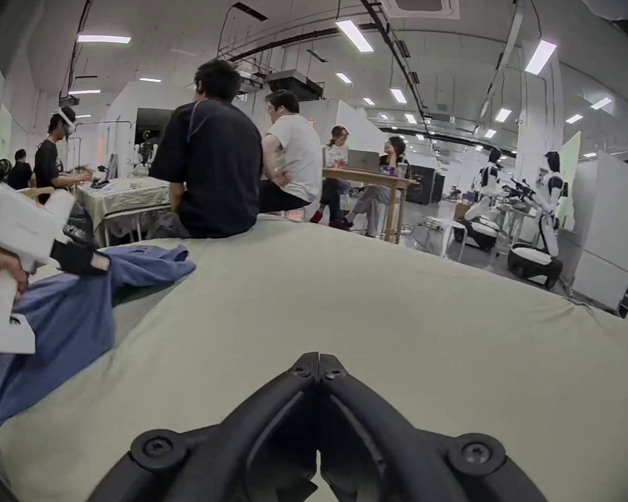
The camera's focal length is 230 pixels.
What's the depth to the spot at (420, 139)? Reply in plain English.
Close to 6749 millimetres.
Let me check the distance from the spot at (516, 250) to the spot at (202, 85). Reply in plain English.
About 3077 millimetres apart.
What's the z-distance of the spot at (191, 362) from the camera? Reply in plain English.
I'd say 259 millimetres.
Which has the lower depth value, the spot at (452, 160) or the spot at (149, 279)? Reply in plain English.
Going with the spot at (149, 279).
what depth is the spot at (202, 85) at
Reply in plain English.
Close to 687 millimetres.
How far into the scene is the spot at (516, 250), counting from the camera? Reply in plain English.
I'd estimate 1937 millimetres.
